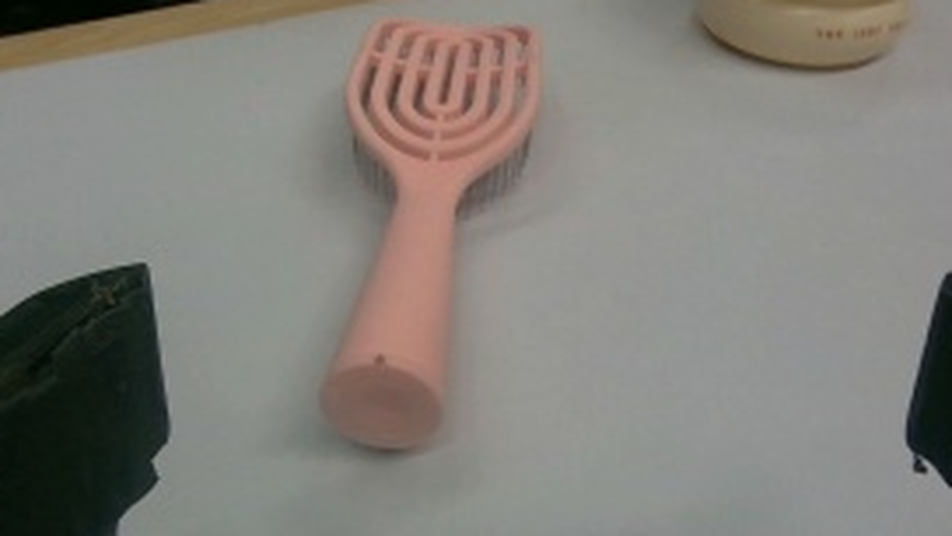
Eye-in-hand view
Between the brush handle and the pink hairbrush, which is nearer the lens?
The closer one is the brush handle.
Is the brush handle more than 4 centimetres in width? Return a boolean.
False
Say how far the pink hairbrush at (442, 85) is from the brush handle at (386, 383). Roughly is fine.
Approximately 14 centimetres.
